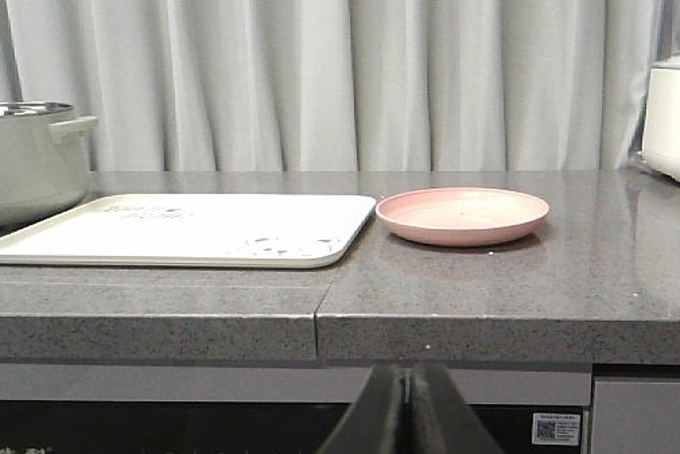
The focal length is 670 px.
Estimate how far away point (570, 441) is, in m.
0.568
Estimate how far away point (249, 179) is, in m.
1.096
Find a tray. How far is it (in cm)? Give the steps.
Location: (237, 231)
Endpoints: (18, 231), (358, 231)
Size in pixels = 358 − 18 = 340 px
Actual size ≈ 37.7 cm
Depth = focal length × actual size ÷ size in pixels = 670 × 37.7 ÷ 340 = 74.3 cm
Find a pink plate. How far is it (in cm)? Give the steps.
Location: (465, 217)
Endpoints: (379, 216), (543, 216)
Size in pixels = 543 − 379 = 164 px
Actual size ≈ 17.9 cm
Depth = focal length × actual size ÷ size in pixels = 670 × 17.9 ÷ 164 = 73.1 cm
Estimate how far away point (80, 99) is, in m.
1.170
